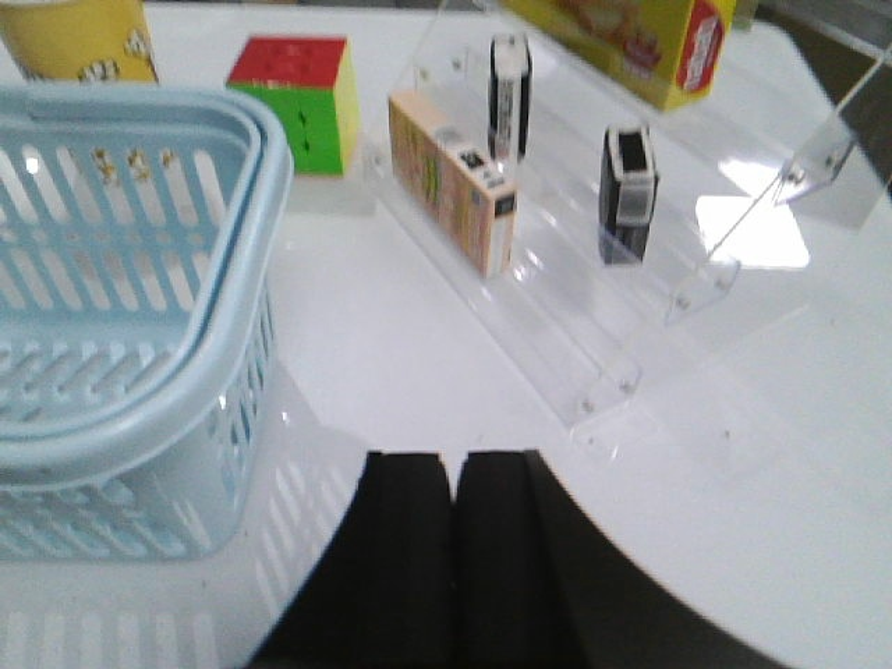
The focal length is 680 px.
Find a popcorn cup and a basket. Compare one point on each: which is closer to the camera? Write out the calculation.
Popcorn cup: pixel (85, 41), depth: about 48.9 cm
Basket: pixel (144, 194), depth: about 41.4 cm
Comparison: 41.4 < 48.9
Closer to the camera: basket
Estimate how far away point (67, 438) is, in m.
0.223
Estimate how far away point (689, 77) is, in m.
0.415
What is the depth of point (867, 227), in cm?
58.3
